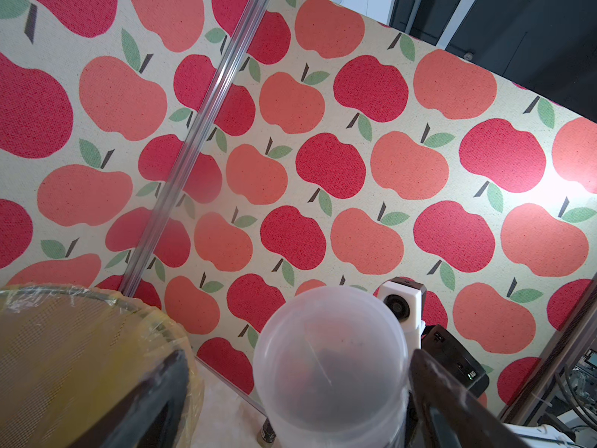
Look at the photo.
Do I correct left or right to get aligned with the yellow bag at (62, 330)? Looks like left.
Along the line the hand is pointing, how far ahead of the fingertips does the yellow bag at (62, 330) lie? 144mm or so.
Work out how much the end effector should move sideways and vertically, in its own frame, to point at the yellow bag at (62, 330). It's 276mm left and 152mm down.
